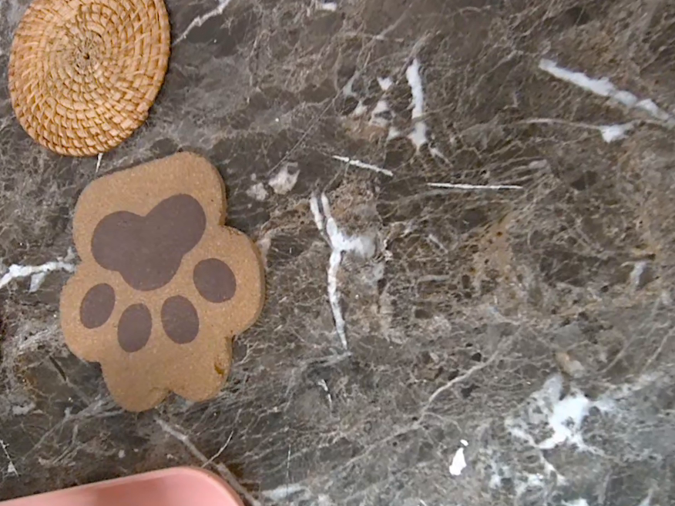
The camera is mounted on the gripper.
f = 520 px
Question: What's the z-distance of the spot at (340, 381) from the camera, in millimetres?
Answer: 242 millimetres.

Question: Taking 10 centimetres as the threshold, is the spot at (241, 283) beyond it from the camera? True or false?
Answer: True.

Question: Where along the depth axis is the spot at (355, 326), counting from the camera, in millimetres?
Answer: 244 millimetres.

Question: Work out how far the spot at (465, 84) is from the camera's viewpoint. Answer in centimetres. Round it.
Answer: 25 centimetres.

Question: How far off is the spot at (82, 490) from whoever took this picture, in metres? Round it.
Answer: 0.25 metres.

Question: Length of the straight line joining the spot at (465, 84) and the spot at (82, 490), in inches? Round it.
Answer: 10 inches.

